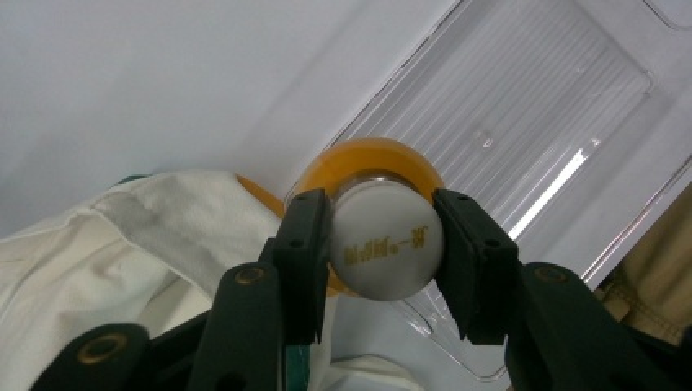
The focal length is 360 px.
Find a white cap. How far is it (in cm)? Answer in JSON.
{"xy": [387, 237], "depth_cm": 8.8}
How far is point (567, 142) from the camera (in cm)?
26.9
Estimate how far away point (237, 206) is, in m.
0.181
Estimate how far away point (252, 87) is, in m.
0.251
